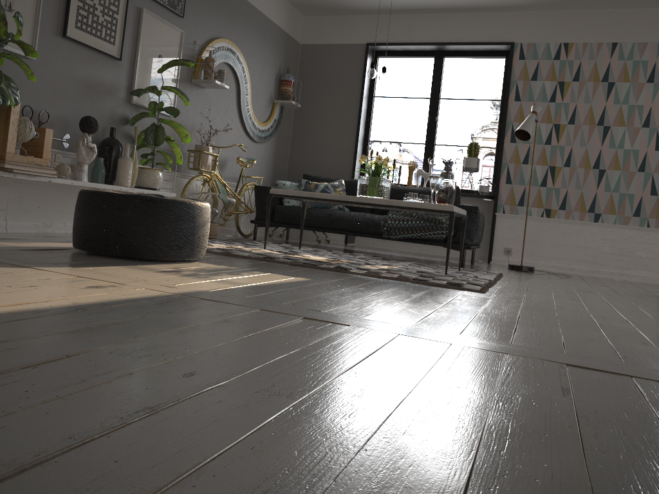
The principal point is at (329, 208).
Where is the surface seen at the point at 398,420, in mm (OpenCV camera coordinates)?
(117, 363, 970)

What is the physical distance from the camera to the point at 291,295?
7.57ft

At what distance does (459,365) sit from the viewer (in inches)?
55.7

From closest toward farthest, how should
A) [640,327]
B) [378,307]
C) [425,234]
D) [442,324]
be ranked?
[442,324] → [378,307] → [640,327] → [425,234]

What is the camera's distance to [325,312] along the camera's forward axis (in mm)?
1975

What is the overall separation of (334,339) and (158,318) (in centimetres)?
49

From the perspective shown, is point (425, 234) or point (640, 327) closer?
point (640, 327)

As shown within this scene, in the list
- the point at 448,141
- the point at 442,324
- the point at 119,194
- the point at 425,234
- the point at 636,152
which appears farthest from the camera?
the point at 448,141

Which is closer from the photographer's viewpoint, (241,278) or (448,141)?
(241,278)

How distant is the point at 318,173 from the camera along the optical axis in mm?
7524

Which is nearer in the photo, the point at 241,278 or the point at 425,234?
the point at 241,278

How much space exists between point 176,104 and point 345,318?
3.95 meters

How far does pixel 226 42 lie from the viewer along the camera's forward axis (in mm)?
5933

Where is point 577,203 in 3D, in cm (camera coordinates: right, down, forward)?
(279, -5, 641)

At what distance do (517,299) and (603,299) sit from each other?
3.22 ft

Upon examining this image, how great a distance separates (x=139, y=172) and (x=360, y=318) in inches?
128

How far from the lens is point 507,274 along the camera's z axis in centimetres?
505

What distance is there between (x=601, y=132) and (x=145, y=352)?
20.6 feet

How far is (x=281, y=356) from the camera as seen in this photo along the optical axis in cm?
132

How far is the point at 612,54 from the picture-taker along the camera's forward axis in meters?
6.36

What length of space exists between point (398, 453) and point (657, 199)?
20.8 feet

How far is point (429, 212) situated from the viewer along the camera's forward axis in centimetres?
459

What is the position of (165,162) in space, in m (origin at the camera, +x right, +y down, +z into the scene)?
(-1.51, -0.42, 5.24)
